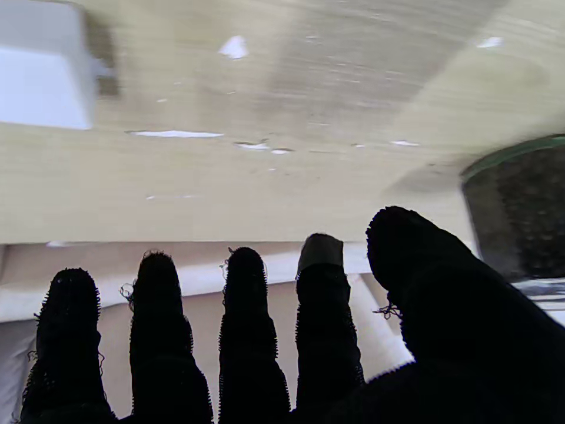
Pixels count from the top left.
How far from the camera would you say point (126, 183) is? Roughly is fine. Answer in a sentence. It's 31 centimeters away.
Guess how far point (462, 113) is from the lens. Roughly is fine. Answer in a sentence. Point (462, 113) sits about 25 centimeters away.
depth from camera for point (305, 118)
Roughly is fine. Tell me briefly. 23 centimeters.
